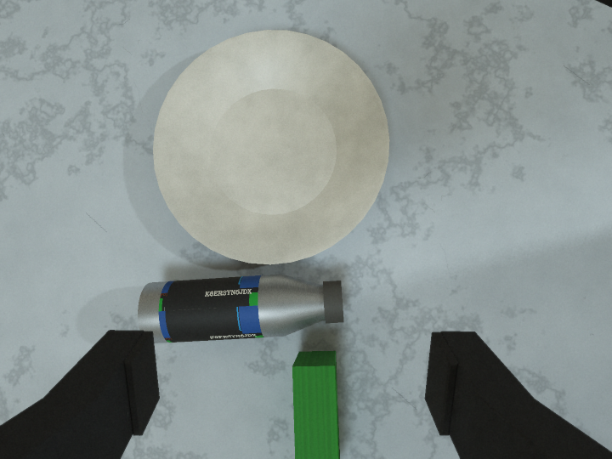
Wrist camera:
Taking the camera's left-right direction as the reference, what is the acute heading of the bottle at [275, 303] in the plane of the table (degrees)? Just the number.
4

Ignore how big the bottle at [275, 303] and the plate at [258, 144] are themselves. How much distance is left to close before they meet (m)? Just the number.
0.007

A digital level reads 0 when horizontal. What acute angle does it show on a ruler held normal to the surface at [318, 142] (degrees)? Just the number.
90

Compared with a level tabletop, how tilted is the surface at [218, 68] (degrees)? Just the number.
30

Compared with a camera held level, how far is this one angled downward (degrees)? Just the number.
84

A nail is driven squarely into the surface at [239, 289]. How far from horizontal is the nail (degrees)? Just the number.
51

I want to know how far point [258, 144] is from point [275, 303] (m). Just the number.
0.130

